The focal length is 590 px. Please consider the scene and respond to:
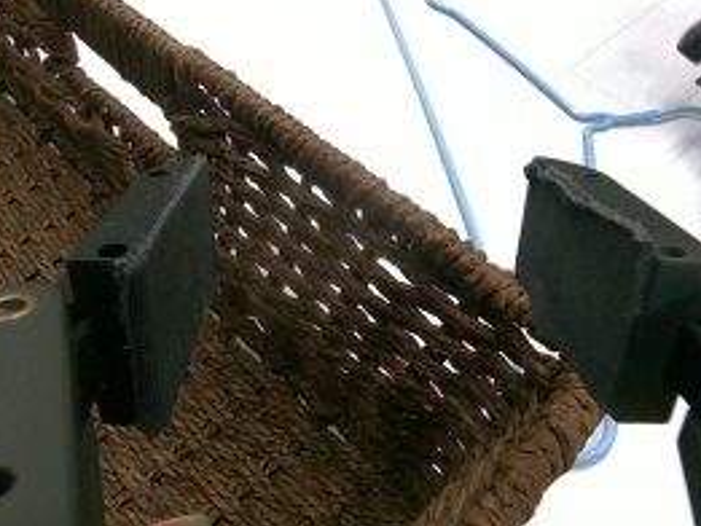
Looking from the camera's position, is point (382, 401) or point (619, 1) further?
point (619, 1)

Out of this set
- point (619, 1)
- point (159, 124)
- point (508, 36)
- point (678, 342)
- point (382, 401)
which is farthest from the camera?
point (619, 1)

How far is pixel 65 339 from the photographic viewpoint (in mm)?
69

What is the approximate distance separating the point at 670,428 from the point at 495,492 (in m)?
0.183

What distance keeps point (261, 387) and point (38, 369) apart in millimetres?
170

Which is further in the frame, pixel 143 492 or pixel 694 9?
pixel 694 9

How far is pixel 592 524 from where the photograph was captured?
0.218 meters

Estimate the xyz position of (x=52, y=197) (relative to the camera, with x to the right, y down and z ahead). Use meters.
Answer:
(-0.142, -0.031, 0.271)

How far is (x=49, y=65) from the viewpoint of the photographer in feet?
0.804

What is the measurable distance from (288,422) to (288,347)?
0.029 meters

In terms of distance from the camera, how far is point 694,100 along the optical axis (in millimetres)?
397

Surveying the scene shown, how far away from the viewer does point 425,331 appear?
154 millimetres

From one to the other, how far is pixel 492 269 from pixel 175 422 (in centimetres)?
14.0

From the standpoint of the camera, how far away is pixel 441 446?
17.7cm

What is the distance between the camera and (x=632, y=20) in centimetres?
45.3

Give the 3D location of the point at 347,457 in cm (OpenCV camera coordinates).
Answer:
(-0.1, 7.2, 21.7)

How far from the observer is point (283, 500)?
20.4 cm

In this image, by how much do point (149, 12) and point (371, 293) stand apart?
311mm

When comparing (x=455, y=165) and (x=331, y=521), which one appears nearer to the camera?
(x=331, y=521)

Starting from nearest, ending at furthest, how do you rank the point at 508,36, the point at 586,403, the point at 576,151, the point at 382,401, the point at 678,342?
1. the point at 678,342
2. the point at 586,403
3. the point at 382,401
4. the point at 576,151
5. the point at 508,36

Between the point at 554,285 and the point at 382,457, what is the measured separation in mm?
133

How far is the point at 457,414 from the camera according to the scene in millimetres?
160

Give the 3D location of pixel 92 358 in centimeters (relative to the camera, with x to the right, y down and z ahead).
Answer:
(-3.5, 1.3, 7.8)
